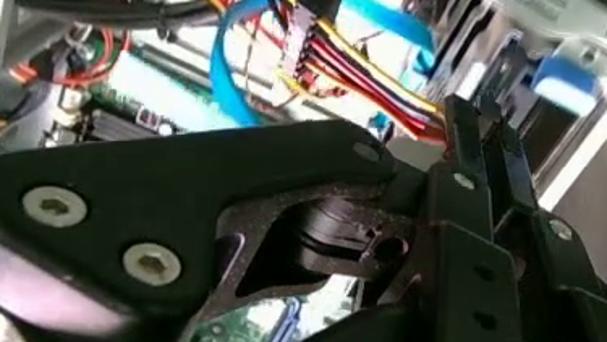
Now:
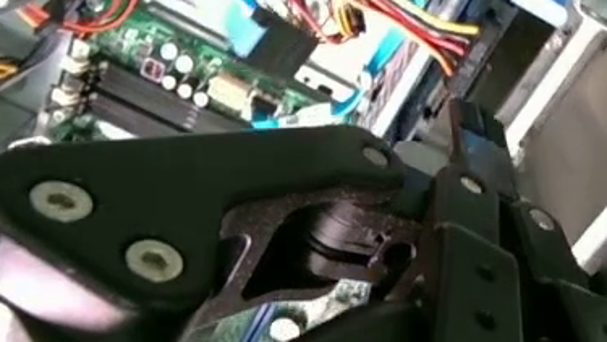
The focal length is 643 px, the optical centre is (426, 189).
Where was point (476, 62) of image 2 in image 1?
hidden
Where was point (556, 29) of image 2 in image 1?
[580, 118]
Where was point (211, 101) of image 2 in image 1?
hidden
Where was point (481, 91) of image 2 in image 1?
hidden
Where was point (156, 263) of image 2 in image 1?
on the gripper
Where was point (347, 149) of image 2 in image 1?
on the gripper
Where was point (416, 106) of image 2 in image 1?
hidden
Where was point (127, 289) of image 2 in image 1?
on the gripper
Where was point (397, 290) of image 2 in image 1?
on the gripper
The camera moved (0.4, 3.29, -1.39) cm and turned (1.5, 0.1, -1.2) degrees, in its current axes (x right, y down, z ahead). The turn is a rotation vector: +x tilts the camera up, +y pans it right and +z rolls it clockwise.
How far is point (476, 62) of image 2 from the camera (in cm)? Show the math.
Match in image 1: hidden, so can't triangulate
Estimated depth ≈ 19.2 cm
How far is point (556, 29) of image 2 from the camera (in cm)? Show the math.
Match in image 1: (580, 118)
Lens distortion: small
Without the rotation = (580, 118) rotated by (-1.5, -0.1, 1.2) degrees = (580, 138)
Shift in y = 138 − 29 = 109 px
Pixels from centre = 138 − 189 = -51 px
Depth = (focal length × move down − pixels from centre × move ahead) ÷ shift = (643 × 3.29 − (-51) × (-1.39)) ÷ 109 = (2115.47 − 70.89) ÷ 109 = 2044.58 ÷ 109 = 18.8 cm
